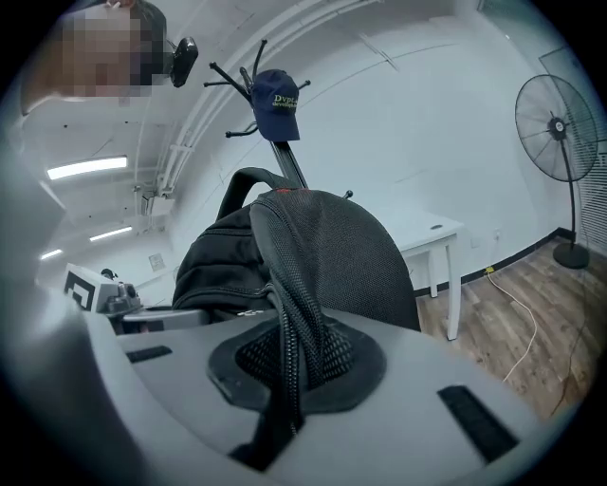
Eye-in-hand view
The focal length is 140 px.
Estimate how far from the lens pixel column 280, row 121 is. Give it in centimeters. Pixel column 280, row 121 sits about 31.8 cm away.
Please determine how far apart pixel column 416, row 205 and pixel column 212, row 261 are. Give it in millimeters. Roughly 1281 mm in a straight line.
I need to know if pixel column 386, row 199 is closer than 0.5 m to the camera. No
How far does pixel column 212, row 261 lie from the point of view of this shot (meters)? I'd say 0.154 m.
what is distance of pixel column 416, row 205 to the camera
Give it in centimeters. 92.6 cm from the camera.
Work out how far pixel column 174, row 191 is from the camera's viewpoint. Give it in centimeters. The depth is 255.3 cm.
